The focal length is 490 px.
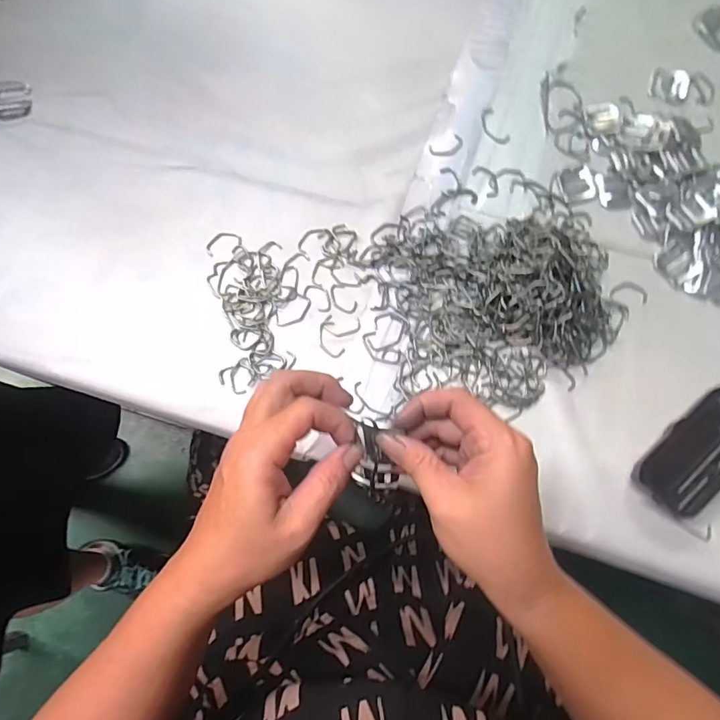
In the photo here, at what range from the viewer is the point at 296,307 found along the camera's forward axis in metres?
0.438

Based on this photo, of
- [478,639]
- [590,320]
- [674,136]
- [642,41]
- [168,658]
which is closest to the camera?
[168,658]

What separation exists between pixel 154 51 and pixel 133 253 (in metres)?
0.238

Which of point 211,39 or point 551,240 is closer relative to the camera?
point 551,240

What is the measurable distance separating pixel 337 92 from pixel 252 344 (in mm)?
285

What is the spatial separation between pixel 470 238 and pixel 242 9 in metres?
0.379

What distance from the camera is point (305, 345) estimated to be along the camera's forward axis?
0.428 metres

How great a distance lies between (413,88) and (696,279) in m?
0.325

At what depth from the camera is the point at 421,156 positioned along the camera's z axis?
479 mm

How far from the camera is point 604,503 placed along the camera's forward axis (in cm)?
38.6

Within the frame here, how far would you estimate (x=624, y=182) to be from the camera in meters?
0.465

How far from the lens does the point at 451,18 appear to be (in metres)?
0.526

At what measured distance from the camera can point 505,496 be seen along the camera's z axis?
0.809ft

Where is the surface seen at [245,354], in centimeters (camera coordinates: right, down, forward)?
(-10.0, -0.4, 42.5)

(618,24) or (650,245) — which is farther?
(618,24)

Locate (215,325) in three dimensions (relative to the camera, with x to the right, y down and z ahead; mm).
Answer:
(-129, -31, 434)

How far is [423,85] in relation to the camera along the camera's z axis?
19.85 inches

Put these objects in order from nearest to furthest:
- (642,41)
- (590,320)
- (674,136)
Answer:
1. (590,320)
2. (674,136)
3. (642,41)

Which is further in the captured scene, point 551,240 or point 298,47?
point 298,47

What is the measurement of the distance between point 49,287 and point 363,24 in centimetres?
42.5

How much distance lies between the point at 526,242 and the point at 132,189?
1.232 ft

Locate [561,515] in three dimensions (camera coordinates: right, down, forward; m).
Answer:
(0.159, 0.123, 0.386)

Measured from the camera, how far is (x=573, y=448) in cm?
39.9
